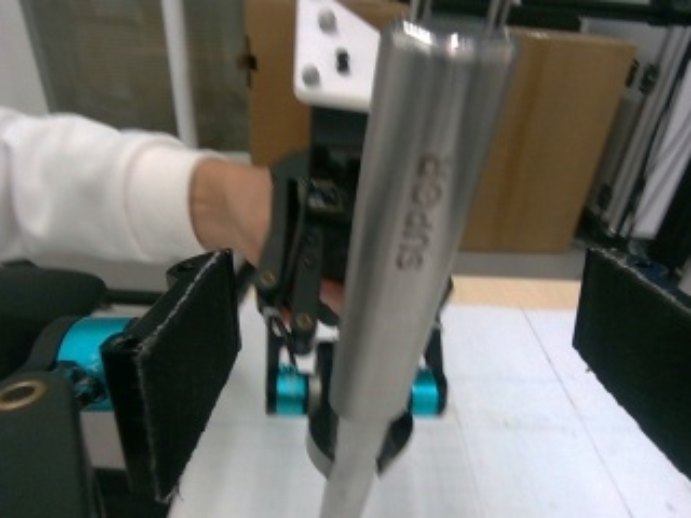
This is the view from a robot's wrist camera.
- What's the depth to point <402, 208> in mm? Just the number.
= 79
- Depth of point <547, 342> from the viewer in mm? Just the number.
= 563
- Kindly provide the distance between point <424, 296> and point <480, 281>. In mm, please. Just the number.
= 620
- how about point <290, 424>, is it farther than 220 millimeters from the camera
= Yes.
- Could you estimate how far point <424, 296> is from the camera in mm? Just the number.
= 102
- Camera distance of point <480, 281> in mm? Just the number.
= 693
